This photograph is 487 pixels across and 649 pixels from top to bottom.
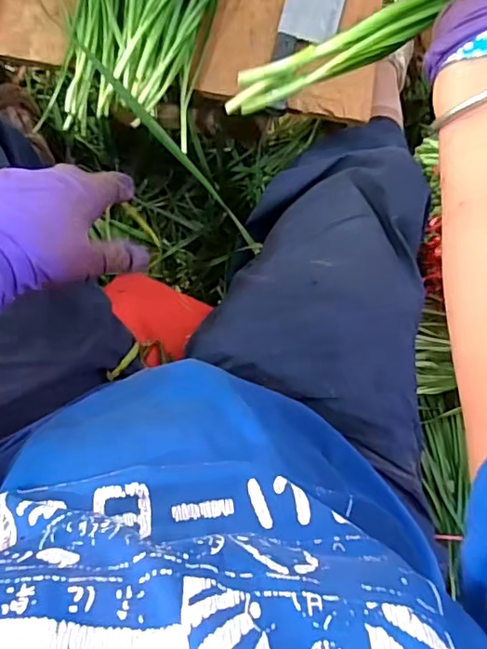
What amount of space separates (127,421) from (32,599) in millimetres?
163

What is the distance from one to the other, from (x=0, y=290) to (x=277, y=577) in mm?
201

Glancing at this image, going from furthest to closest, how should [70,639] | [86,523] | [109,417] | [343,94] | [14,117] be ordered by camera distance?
[14,117], [343,94], [109,417], [86,523], [70,639]

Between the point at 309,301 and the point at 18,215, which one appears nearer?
the point at 18,215

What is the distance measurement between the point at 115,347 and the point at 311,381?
16.4 cm

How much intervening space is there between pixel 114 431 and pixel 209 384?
0.085m

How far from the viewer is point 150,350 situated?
1.760ft

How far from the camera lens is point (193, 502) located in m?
0.289

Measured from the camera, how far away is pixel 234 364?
0.448 metres

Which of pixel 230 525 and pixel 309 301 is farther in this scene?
pixel 309 301

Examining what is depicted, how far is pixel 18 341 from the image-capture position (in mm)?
399

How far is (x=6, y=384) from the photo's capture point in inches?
14.93

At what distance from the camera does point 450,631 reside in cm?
21.4

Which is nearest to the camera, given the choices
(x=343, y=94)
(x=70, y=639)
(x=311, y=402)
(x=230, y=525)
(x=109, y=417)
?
(x=70, y=639)

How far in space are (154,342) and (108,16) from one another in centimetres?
37.6

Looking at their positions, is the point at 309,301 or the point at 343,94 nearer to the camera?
the point at 309,301

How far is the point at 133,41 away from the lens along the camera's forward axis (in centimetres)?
60.4

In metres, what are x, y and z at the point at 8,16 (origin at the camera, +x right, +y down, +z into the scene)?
(-0.268, -0.349, 0.637)

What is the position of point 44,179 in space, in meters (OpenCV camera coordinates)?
(-0.121, -0.086, 0.332)

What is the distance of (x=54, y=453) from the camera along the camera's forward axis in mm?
331

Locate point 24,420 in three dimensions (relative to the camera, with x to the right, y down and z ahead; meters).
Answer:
(-0.157, 0.070, 0.384)

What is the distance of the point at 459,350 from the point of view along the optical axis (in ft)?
1.022

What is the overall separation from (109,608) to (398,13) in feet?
1.121
